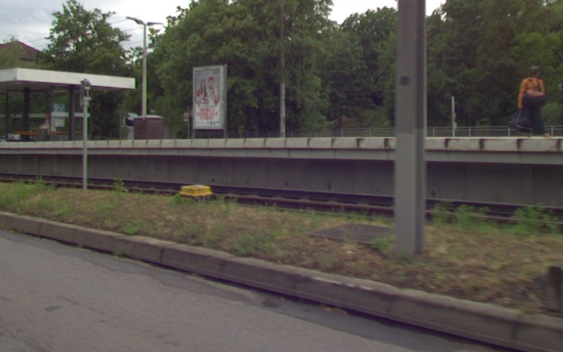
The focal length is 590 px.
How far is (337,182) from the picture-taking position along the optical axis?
12144 millimetres

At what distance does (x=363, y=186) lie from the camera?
1172 centimetres

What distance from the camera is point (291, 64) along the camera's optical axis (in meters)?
40.9

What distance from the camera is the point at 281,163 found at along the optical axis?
1316cm

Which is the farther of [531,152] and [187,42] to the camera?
[187,42]

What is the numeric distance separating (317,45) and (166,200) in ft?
97.9

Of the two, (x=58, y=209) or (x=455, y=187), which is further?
(x=455, y=187)

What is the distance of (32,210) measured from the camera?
31.4ft

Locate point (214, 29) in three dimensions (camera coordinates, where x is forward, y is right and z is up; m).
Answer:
(39.14, -4.47, 9.54)

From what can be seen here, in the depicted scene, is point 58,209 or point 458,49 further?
point 458,49

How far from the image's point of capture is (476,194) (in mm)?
10214

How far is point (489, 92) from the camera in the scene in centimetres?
5143

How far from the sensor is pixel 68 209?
29.2 ft

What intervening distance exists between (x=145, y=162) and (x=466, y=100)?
43449 millimetres

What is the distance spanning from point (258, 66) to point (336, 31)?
19.3ft

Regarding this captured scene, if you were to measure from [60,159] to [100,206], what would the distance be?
12.0 meters

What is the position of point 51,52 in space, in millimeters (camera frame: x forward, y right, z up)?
(63309, -24774, 12949)

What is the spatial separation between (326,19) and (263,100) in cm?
996

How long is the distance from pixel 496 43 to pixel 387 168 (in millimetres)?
43735

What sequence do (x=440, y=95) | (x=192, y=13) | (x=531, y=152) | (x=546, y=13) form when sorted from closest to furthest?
(x=531, y=152) < (x=192, y=13) < (x=546, y=13) < (x=440, y=95)

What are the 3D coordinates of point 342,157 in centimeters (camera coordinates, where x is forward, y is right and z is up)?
(1130, 118, 36)

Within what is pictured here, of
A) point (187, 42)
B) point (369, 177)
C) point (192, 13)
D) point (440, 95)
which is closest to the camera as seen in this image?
point (369, 177)

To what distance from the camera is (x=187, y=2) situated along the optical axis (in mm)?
50920
